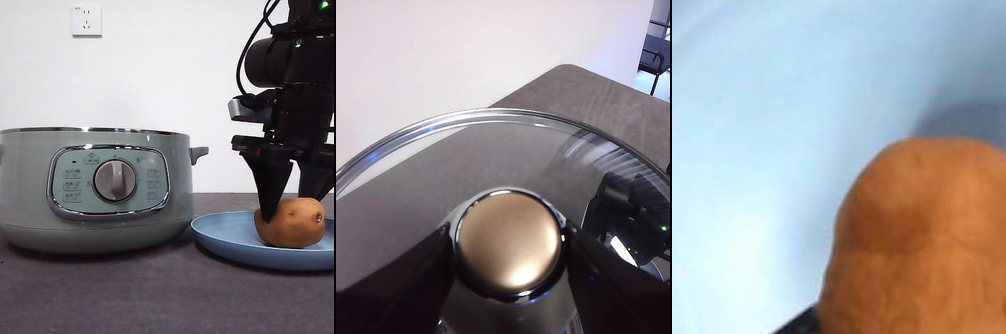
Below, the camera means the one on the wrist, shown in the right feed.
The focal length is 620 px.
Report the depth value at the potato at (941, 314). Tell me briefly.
The camera sees the potato at (941, 314) at a depth of 10.2 centimeters.
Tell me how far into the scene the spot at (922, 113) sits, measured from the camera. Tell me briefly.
The estimated depth of the spot at (922, 113) from the camera is 15.3 centimeters.
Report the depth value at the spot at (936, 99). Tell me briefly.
Looking through the camera, the spot at (936, 99) is about 15.2 centimeters away.
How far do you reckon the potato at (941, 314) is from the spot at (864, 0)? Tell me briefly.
The potato at (941, 314) and the spot at (864, 0) sit about 8.1 centimeters from each other.
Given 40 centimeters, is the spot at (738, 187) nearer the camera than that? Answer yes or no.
yes
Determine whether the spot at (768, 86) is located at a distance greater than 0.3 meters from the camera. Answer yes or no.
no
